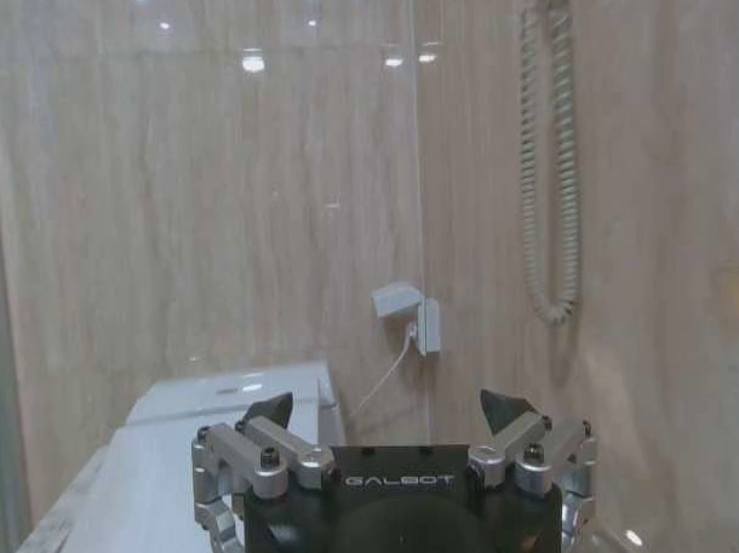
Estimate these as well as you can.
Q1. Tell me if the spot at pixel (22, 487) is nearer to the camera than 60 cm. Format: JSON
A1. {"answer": false}

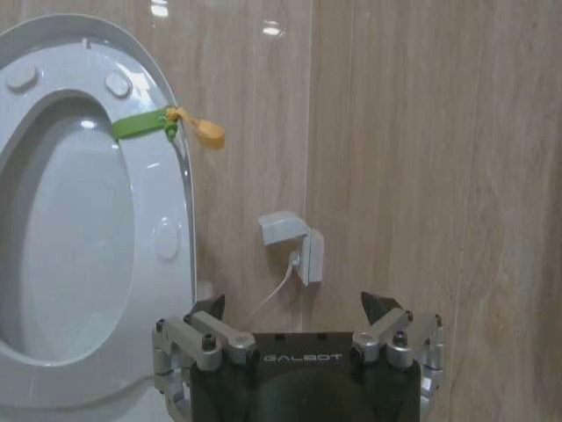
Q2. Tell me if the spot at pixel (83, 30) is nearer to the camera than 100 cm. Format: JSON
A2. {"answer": true}

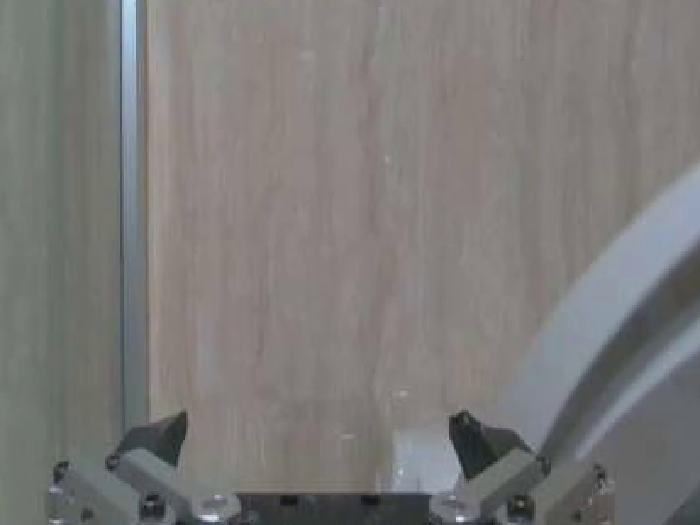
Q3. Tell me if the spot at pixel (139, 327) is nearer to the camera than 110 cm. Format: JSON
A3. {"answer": true}

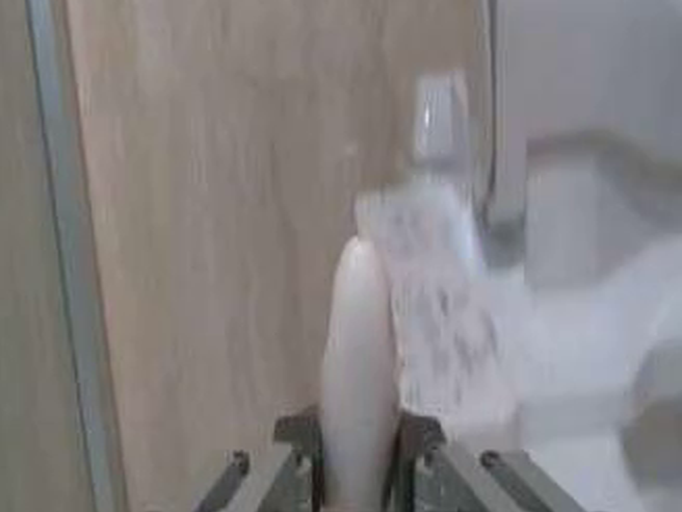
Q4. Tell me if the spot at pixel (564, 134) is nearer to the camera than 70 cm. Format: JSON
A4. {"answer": true}

